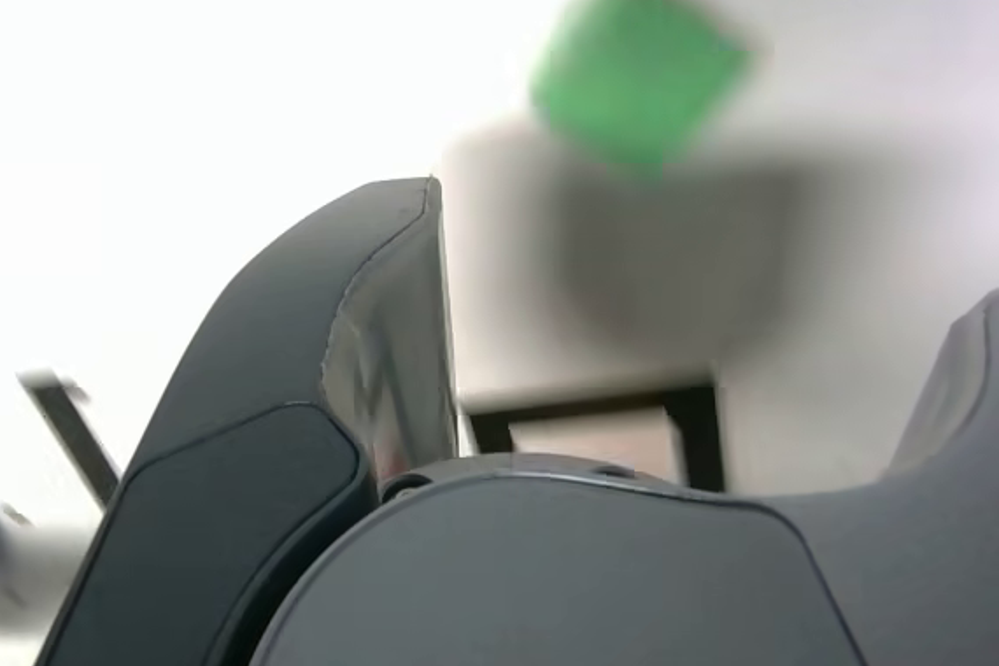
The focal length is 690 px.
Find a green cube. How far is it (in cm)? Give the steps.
Location: (635, 65)
Endpoints: (561, 22), (703, 121)
Size in pixels = sqrt((703 - 561)^2 + (121 - 22)^2) = 173 px
Real size ≈ 4.4 cm
Depth = focal length * real size / size in pixels = 690 * 4.4 / 173 = 17.5 cm
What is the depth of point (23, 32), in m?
0.23
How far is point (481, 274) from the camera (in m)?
0.24
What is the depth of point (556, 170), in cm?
22.5
